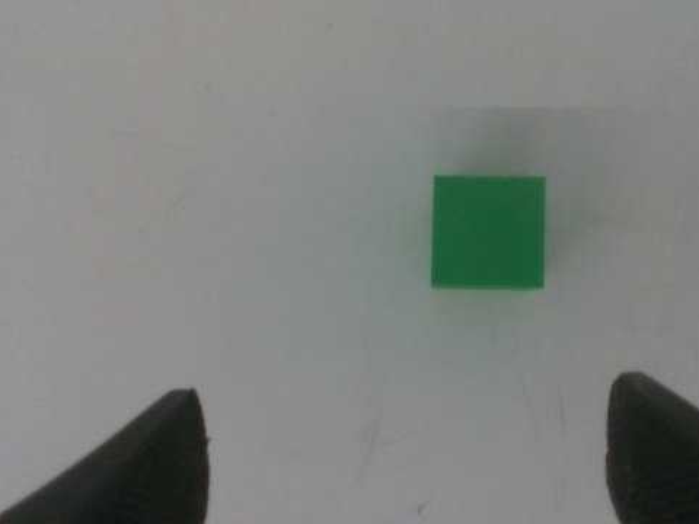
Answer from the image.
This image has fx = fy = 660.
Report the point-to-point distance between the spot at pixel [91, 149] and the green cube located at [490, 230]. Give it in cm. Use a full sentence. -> The distance from the spot at pixel [91, 149] to the green cube located at [490, 230] is 21.9 centimetres.
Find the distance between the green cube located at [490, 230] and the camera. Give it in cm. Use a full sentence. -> From the viewpoint of this photo, the green cube located at [490, 230] is 28.0 centimetres away.
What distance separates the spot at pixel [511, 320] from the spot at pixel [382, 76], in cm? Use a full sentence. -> The distance from the spot at pixel [511, 320] to the spot at pixel [382, 76] is 14.2 centimetres.
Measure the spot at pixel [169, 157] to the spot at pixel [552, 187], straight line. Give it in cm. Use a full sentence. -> The distance separating the spot at pixel [169, 157] and the spot at pixel [552, 187] is roughly 19.9 centimetres.
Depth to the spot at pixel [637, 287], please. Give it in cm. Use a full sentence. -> The spot at pixel [637, 287] is at a depth of 31.3 centimetres.
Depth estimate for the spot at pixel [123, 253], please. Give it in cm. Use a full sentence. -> The distance between the lens and the spot at pixel [123, 253] is 35.6 centimetres.
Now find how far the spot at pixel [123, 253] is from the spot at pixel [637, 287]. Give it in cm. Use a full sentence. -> In the real scene, the spot at pixel [637, 287] and the spot at pixel [123, 253] are separated by 26.2 centimetres, point to point.
